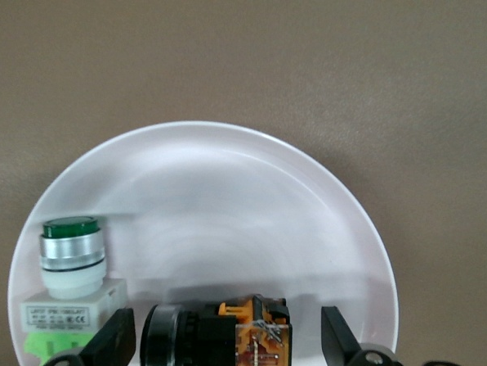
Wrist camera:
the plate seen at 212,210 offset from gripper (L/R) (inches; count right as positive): -0.3
